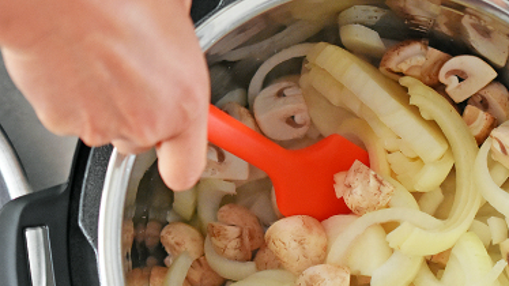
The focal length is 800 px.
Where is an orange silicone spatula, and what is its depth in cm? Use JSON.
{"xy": [291, 165], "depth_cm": 39.9}
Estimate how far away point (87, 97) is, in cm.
25.6
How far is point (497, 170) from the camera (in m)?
0.395
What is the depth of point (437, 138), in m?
0.394
